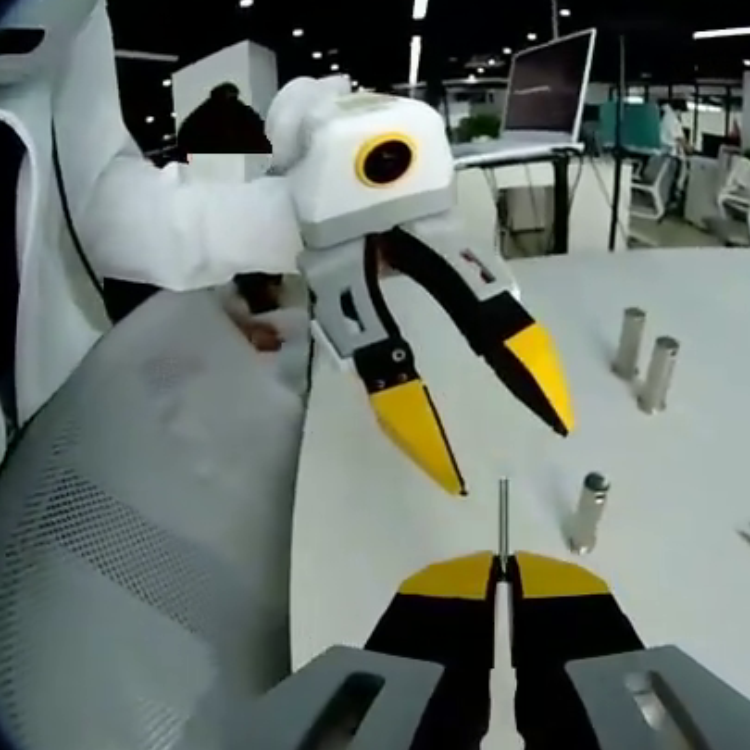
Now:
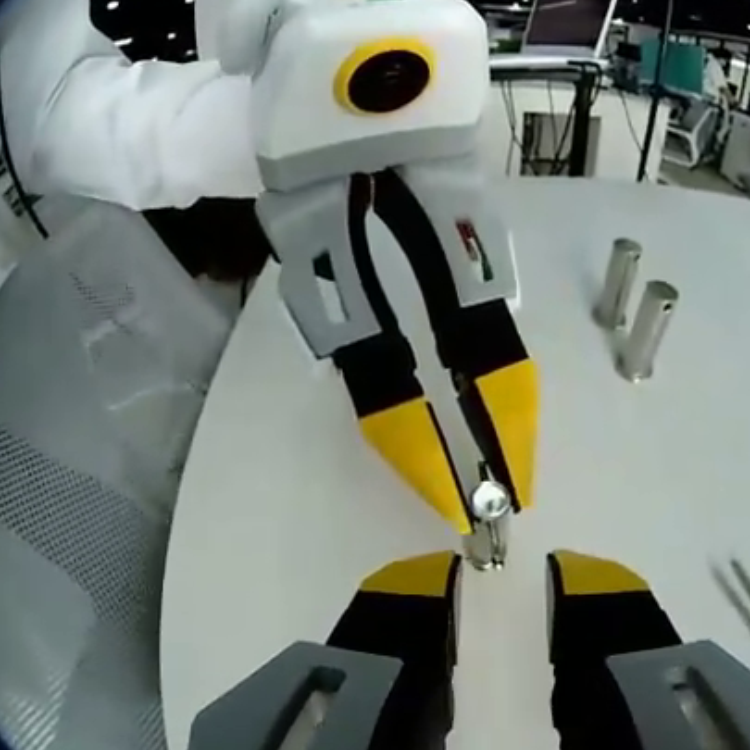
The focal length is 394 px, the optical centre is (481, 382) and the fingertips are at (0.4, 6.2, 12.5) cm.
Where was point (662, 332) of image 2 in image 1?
[670, 374]
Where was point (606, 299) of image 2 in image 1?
[621, 356]
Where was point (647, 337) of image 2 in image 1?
[658, 380]
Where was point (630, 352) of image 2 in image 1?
[647, 393]
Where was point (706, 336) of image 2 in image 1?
[707, 372]
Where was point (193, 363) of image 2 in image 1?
[275, 438]
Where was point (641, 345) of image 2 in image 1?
[655, 386]
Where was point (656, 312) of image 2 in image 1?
[664, 359]
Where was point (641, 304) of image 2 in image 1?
[652, 357]
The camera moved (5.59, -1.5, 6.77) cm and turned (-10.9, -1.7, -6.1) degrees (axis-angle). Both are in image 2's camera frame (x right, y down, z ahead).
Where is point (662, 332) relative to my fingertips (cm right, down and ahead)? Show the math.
In image 1: (670, 374)
Lens distortion: too large to triangulate
Estimated depth: about 20.7 cm
Right of the camera: about 10.3 cm
Down from the camera: about -2.8 cm
Offset = (right, down, depth) - fingertips = (10.3, -2.8, 20.7) - (0.4, 6.2, 12.5) = (9.9, -9.0, 8.2) cm
Between the fingers? no
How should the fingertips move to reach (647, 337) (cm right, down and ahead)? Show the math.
In image 1: (658, 380)
Lens distortion: too large to triangulate
Estimated depth: about 21.2 cm
Right of the camera: about 9.5 cm
Down from the camera: about -2.5 cm
Offset = (right, down, depth) - fingertips = (9.5, -2.5, 21.2) - (0.4, 6.2, 12.5) = (9.1, -8.7, 8.7) cm
Between the fingers? no
